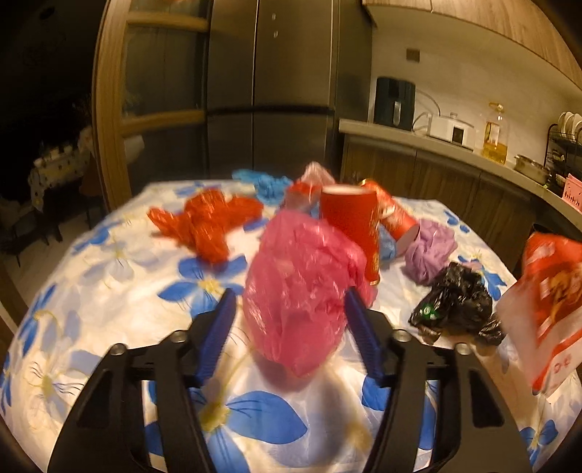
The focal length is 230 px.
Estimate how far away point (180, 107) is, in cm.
101.1
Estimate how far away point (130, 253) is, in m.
0.22
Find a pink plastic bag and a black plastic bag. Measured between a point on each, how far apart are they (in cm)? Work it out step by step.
Pink plastic bag: at (304, 266), depth ≈ 12.9 cm
Black plastic bag: at (457, 301), depth ≈ 15.0 cm
Difference across the image ≈ 14.3 cm
Depth difference = 15.0 - 12.9 = 2.1 cm
Total distance = sqrt(difference across the image^2 + depth difference^2) = sqrt(14.3^2 + 2.1^2) = 14.5 cm
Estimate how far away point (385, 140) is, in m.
0.80
